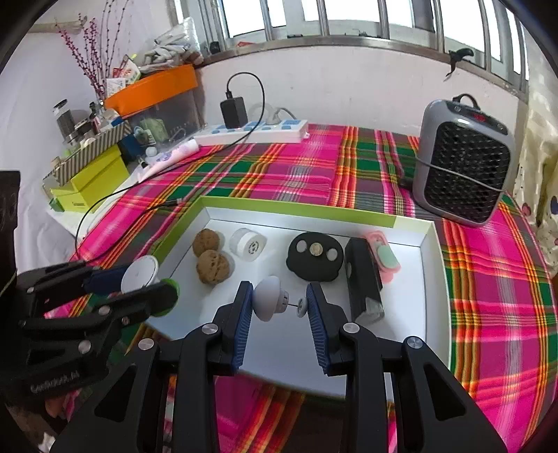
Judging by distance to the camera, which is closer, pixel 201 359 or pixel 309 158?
pixel 201 359

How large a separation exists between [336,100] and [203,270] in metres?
0.48

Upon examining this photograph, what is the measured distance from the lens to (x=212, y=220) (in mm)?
247

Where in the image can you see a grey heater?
[464,160]

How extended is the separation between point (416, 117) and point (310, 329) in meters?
0.52

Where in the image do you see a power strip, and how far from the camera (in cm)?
[254,137], 39.1 cm

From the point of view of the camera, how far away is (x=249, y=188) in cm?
28.3

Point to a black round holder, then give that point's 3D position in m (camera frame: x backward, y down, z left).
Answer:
(316, 256), at (-0.170, 0.018, -0.031)

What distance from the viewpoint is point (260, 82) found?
44.0cm

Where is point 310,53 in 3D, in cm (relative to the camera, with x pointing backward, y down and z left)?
(-36.2, -41.9, -7.7)

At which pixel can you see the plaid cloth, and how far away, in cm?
(279, 174), 29.9 cm

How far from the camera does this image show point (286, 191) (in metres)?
0.27

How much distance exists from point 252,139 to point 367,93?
29.4 centimetres

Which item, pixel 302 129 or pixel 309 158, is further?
pixel 302 129

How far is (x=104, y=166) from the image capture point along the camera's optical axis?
346 millimetres

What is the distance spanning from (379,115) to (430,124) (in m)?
0.33

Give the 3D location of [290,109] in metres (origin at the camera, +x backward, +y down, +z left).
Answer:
(-0.486, -0.321, -0.034)

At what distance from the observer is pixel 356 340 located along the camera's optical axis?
0.07 meters

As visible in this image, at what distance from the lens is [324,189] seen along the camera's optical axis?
0.26 meters

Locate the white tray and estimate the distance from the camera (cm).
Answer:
[427, 251], 15.7 cm

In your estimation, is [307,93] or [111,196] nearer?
[111,196]

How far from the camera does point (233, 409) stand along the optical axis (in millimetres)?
110
